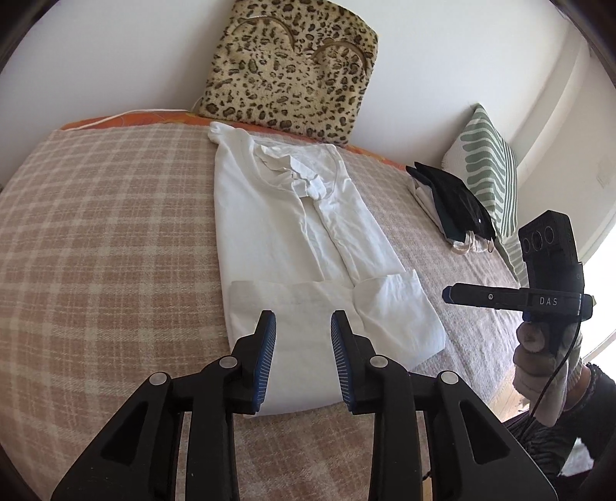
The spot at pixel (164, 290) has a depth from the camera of 16 centimetres.
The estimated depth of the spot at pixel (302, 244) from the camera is 25 centimetres.
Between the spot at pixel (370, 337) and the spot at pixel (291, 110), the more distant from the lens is the spot at pixel (291, 110).
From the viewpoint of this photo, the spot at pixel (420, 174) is 48 centimetres away.
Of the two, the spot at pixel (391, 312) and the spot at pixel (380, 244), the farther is the spot at pixel (380, 244).
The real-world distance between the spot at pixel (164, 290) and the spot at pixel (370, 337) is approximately 18 centimetres.
